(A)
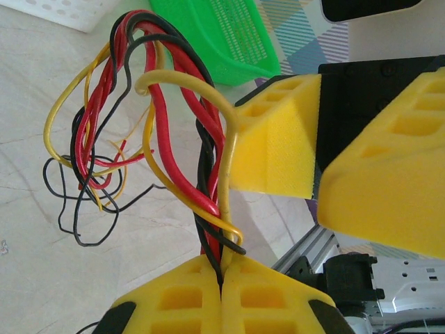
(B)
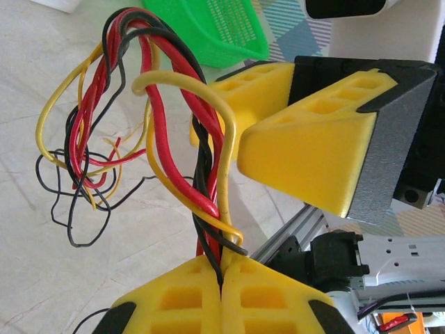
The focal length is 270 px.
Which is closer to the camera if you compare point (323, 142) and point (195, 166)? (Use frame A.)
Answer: point (323, 142)
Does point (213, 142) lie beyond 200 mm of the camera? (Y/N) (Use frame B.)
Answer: N
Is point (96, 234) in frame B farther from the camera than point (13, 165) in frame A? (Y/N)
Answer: Y
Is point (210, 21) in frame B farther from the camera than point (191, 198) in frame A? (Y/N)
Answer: Y
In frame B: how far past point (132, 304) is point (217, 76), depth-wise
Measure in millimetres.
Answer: 510 mm
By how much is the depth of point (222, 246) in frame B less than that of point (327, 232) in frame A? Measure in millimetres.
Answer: 615 mm
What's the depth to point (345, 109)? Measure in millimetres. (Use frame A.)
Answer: 131 mm
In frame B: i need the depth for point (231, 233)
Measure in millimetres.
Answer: 81 mm
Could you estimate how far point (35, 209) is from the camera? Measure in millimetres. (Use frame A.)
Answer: 240 mm
